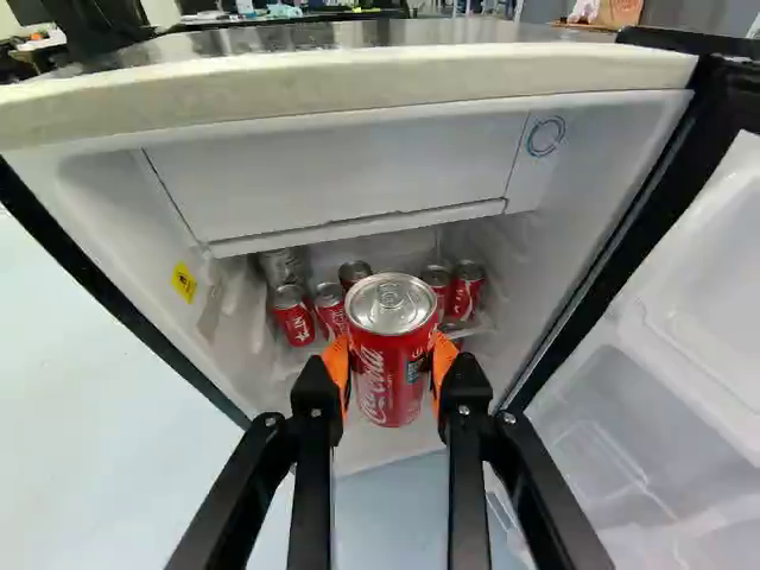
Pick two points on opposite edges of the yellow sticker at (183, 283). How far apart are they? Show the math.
True size ≈ 3.3 cm
Endpoints: (173, 268), (194, 298)
Size in the image = sqrt((194 - 173)^2 + (298 - 268)^2) = 37 px
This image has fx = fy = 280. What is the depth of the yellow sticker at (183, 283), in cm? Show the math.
Depth = focal length * true size / size in the image = 280 * 3.3 / 37 = 25.0 cm
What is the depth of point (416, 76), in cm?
15.2
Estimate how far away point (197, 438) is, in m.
0.755
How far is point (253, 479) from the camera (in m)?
0.100
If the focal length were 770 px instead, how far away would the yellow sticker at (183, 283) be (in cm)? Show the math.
Depth = focal length * true size / size in the image = 770 * 3.3 / 37 = 68.7 cm
